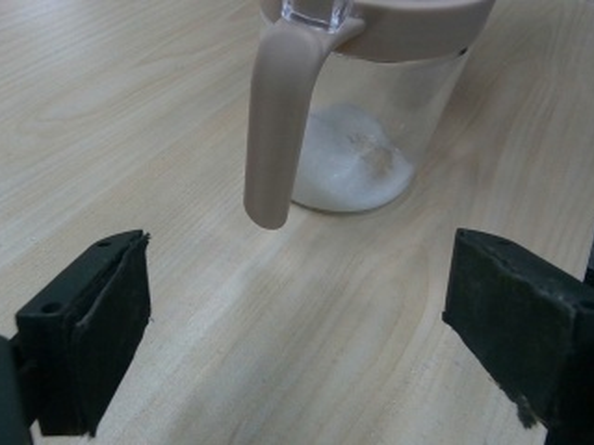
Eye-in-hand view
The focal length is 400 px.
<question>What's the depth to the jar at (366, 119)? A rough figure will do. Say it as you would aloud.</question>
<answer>Fifteen centimetres</answer>
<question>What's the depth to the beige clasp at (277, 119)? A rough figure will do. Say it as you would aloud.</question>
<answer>Eleven centimetres</answer>
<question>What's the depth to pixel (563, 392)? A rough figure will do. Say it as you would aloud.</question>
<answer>Seven centimetres</answer>
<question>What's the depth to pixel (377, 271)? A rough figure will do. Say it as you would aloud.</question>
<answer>Seventeen centimetres</answer>
